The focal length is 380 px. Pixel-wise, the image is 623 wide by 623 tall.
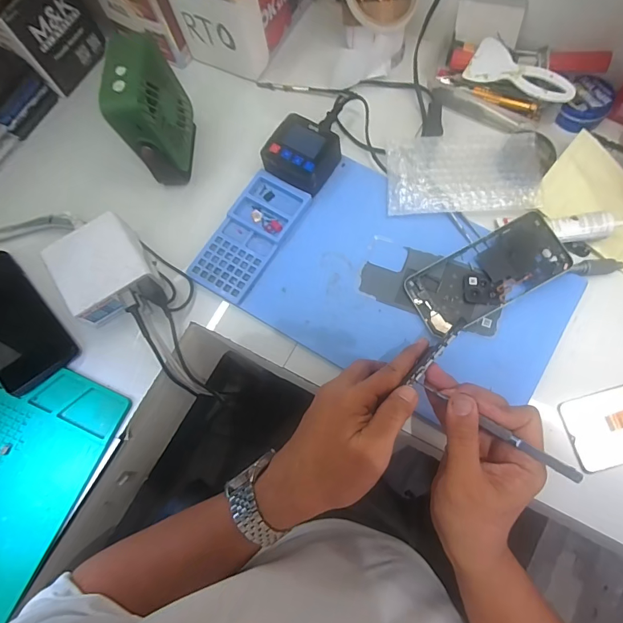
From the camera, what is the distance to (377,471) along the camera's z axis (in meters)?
0.255

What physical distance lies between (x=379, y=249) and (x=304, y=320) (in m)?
0.115

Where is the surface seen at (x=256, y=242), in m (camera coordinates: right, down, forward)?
(-0.057, -0.073, 0.443)

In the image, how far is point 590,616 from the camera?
86.6cm

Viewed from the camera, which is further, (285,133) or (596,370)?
(285,133)

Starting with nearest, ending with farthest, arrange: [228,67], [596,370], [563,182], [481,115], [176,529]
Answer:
[176,529] < [596,370] < [563,182] < [481,115] < [228,67]

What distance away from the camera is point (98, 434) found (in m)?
0.397

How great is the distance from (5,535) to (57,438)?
0.096 meters

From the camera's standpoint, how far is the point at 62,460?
392 millimetres

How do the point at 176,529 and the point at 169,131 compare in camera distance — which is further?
the point at 169,131

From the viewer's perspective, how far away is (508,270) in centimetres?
39.4

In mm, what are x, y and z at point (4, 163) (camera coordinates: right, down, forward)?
(-359, -170, 518)

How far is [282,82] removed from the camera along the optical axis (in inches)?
20.86

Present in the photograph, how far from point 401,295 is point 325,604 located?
290mm

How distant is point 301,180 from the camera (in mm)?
439

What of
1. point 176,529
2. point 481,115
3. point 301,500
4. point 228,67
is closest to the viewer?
point 301,500

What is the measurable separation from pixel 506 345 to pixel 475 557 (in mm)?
206

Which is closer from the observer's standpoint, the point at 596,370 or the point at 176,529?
the point at 176,529

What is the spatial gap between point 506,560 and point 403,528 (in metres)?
0.253

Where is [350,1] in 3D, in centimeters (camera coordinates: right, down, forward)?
(4.9, -34.6, 47.2)

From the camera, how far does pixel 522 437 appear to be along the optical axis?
26.5cm

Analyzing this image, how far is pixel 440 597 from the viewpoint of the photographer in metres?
0.335

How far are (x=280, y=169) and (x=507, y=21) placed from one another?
326 millimetres
